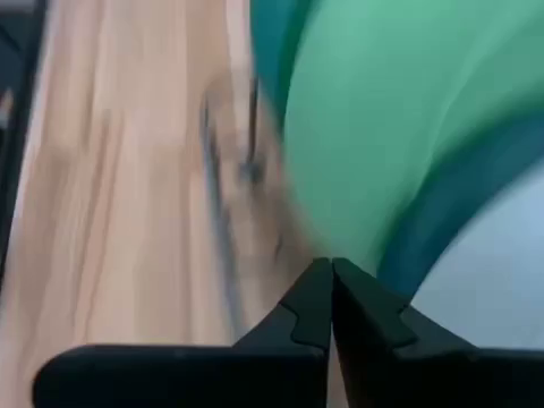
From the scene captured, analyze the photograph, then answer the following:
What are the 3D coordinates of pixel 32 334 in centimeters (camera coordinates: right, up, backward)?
(-17.1, -9.4, -27.1)

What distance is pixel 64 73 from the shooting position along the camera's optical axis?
0.376m

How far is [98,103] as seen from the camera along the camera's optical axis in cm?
36.1

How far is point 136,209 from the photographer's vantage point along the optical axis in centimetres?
31.4

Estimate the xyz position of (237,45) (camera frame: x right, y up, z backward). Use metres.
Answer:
(-0.036, 0.170, -0.396)

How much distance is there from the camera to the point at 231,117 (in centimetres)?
35.7

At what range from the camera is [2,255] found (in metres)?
0.295

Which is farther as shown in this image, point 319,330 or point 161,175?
point 161,175

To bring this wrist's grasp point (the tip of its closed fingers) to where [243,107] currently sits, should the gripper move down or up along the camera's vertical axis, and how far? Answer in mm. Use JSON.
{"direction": "up", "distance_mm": 114}

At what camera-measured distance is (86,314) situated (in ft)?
0.908

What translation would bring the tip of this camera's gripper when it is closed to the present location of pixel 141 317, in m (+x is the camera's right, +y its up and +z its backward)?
(-0.114, -0.065, -0.168)

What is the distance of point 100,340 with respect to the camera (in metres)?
0.268

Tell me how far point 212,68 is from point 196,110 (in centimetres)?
5.5

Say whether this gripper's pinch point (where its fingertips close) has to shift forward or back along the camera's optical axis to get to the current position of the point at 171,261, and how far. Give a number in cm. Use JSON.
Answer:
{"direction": "forward", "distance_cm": 18.7}

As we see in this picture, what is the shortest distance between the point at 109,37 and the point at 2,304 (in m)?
0.277

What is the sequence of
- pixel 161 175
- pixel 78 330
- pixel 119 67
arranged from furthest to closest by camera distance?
pixel 119 67, pixel 161 175, pixel 78 330

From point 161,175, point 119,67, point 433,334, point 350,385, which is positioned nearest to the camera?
point 433,334

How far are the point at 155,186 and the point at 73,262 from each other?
8.7cm

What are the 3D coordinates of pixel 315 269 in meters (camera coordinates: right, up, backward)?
(0.011, -0.017, -0.094)

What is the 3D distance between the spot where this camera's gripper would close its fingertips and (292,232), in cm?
19.9

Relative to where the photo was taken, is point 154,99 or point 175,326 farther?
point 154,99

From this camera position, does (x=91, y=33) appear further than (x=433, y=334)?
Yes

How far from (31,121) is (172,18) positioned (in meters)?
0.182

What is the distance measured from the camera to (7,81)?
371 mm

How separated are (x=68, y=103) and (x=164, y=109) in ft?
0.299

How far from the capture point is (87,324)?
274mm

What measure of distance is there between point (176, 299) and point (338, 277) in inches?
8.67
